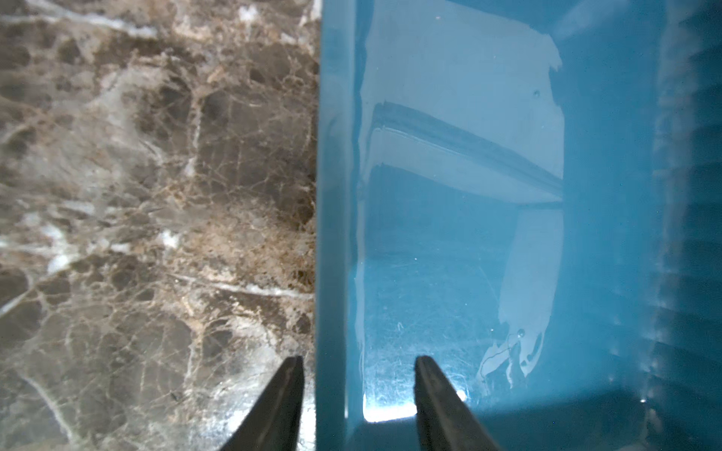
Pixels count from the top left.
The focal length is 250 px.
(1) At what distance from the camera does the surface at (217, 185) appear? Tell me briefly.
Solution: Roughly 12.1 cm.
(2) Tell me the distance between the surface at (376, 253) and the surface at (532, 410). Tell me briefly.
Solution: Estimated: 14.3 cm.
(3) Tell me the distance from the camera to the surface at (207, 76). Answer in a sentence.
Solution: I'd say 11.7 cm.
(4) What distance separates the surface at (130, 168) from the camera? Answer in a sentence.
Solution: It's roughly 11.3 cm from the lens.
(5) Tell me the distance from the camera to the surface at (532, 410). Answer in a sentence.
Solution: I'd estimate 16.1 cm.
(6) Can you tell how far the surface at (508, 88) is from the camera? Tell me briefly.
Solution: About 14.5 cm from the camera.
(7) Could you tell me how far apart the surface at (130, 168) and the surface at (207, 76) really are? Tell me briefly.
Solution: Somewhere around 5.2 cm.
